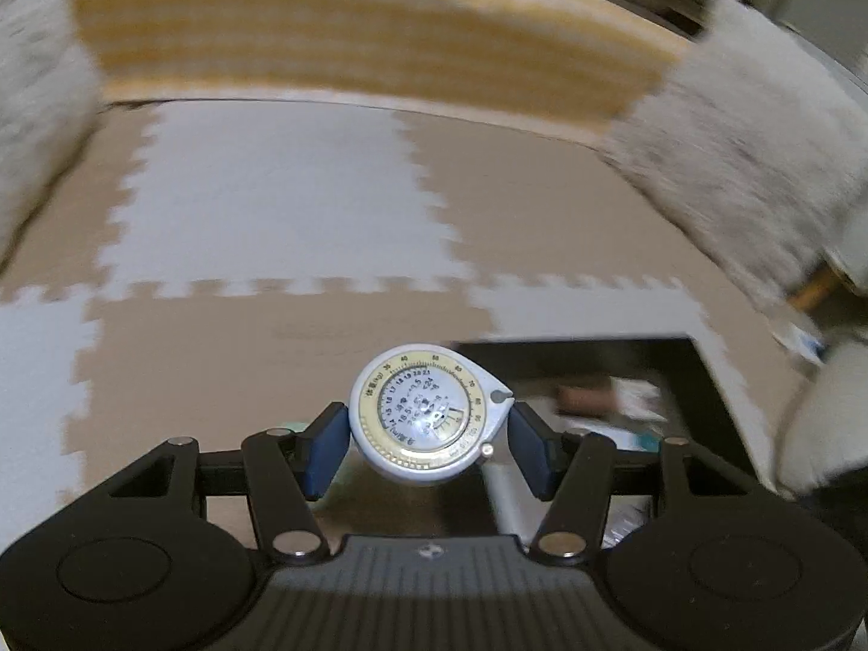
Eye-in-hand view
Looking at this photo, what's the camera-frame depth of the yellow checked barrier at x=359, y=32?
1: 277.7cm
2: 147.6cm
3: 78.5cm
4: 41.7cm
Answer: 4
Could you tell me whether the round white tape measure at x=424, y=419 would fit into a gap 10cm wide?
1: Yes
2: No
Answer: 1
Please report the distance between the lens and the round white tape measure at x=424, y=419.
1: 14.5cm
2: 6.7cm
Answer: 1
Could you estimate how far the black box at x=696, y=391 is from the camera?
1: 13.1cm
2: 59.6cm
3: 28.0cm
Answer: 3
